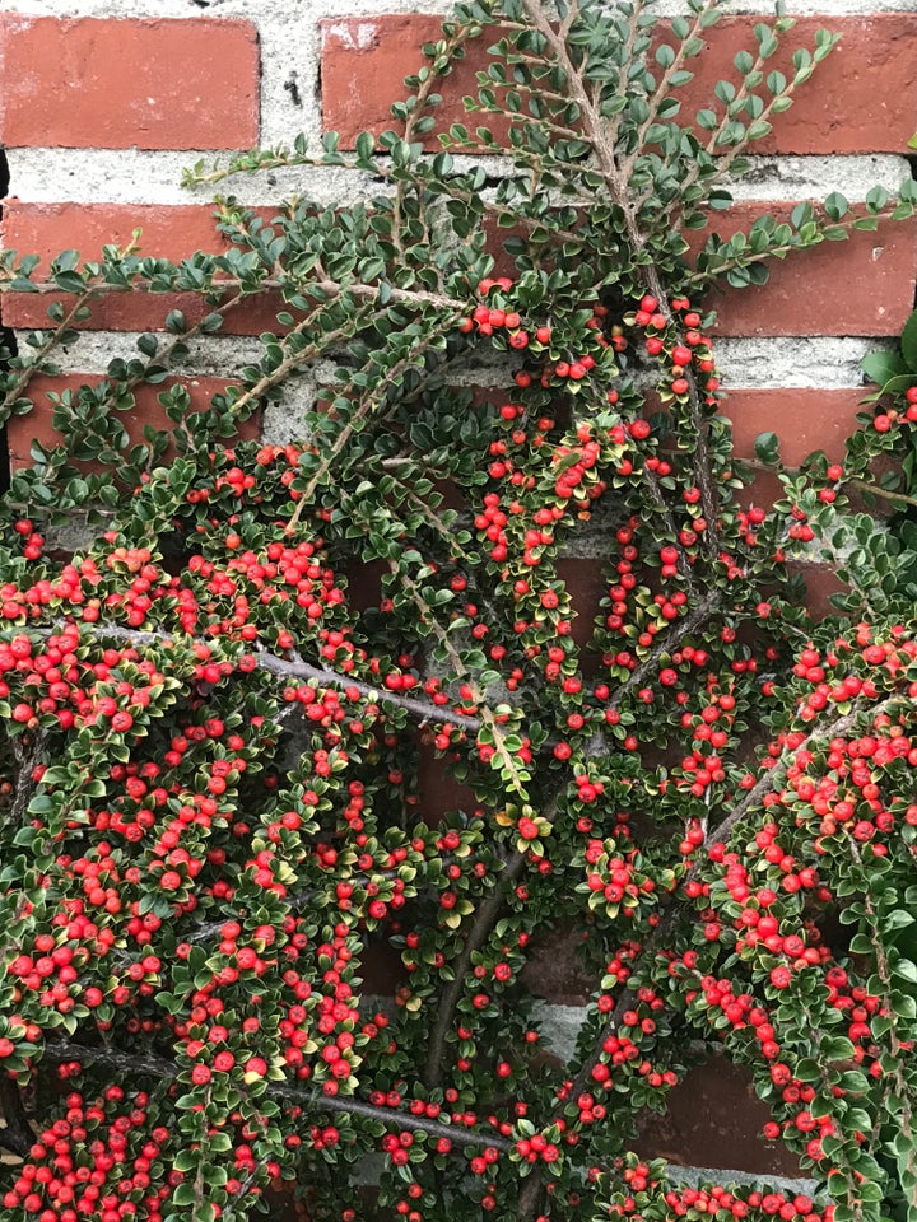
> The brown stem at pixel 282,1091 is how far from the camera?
59.7 cm
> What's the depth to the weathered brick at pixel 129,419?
65.3 cm
